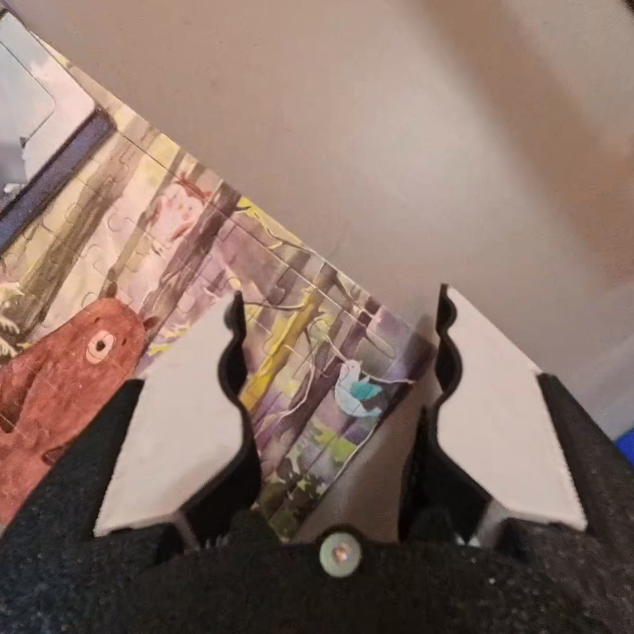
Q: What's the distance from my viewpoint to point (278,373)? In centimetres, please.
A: 18.2 cm.
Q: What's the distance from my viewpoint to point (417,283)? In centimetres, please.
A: 17.1 cm.
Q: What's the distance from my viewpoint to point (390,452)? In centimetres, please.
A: 17.3 cm.
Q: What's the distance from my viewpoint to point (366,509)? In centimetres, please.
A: 17.5 cm.
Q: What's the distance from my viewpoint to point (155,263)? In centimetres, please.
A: 19.1 cm.
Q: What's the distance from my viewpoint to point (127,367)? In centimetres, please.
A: 19.4 cm.
